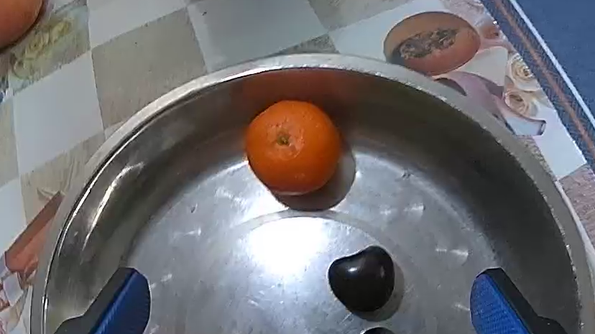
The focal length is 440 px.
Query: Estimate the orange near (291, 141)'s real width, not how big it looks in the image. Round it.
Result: 4 centimetres.
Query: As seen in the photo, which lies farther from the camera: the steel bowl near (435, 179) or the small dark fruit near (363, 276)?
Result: The steel bowl.
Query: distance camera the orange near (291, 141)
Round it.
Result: 17 centimetres.
